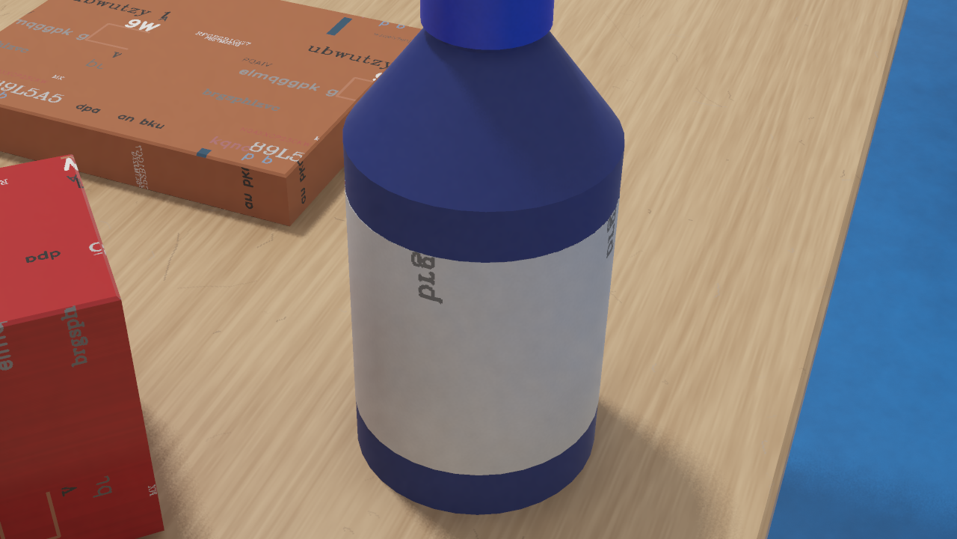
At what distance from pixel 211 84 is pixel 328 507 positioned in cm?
19.8

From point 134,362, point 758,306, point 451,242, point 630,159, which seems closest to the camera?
point 451,242

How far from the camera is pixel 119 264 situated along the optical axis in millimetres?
426

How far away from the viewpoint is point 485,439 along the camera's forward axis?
12.83 inches

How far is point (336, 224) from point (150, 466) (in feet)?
0.476

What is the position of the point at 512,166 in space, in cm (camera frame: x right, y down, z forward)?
(0.7, -2.3, 28.4)

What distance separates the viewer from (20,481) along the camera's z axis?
30.7cm

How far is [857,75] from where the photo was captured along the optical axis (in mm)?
539

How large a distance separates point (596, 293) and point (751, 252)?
0.137 m

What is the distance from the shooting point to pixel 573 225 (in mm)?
295

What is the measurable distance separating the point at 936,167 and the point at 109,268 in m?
1.508

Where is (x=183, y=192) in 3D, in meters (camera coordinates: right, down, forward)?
(-0.103, -0.027, 0.454)

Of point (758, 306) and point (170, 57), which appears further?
point (170, 57)

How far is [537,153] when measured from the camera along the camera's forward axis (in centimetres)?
28.6

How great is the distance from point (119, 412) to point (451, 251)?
89 millimetres

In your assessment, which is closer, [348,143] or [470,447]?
[348,143]

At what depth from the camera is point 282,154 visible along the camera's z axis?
17.39 inches

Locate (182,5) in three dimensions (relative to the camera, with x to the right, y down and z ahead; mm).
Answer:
(-121, -108, 530)

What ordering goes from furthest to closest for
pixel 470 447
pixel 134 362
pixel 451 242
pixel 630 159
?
pixel 630 159 > pixel 134 362 > pixel 470 447 > pixel 451 242

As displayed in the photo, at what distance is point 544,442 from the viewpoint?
333mm

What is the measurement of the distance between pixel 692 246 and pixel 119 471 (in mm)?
210

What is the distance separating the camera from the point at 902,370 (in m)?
1.333

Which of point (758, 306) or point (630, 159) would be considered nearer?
point (758, 306)
